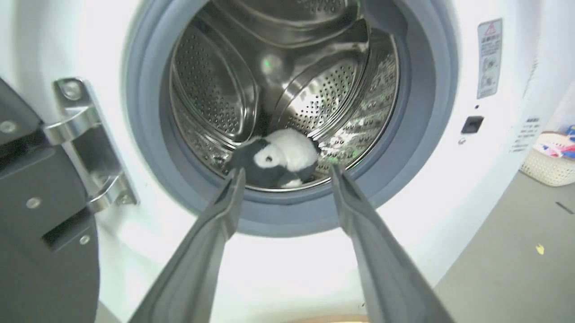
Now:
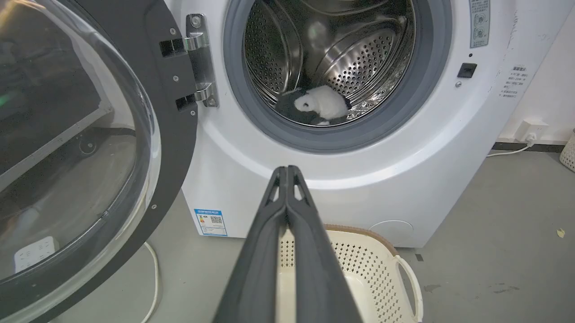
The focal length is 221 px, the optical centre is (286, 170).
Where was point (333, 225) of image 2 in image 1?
[321, 312]
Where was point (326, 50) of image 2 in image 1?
[284, 85]
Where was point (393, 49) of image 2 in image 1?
[357, 79]
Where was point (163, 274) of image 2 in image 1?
out of view
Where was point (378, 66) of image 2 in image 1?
[342, 97]
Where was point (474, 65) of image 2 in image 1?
[480, 118]
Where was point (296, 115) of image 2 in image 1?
[257, 176]
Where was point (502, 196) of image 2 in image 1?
hidden
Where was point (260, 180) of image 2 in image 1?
[218, 278]
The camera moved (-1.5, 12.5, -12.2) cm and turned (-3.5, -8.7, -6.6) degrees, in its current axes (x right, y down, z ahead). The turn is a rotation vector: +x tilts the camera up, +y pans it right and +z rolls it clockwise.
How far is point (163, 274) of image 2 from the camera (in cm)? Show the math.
Match in image 1: out of view, so can't triangulate
Estimated depth ≈ 59.5 cm
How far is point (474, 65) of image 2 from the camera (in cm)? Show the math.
Match in image 1: (480, 118)
Lens distortion: too large to triangulate
Estimated depth ≈ 35.7 cm
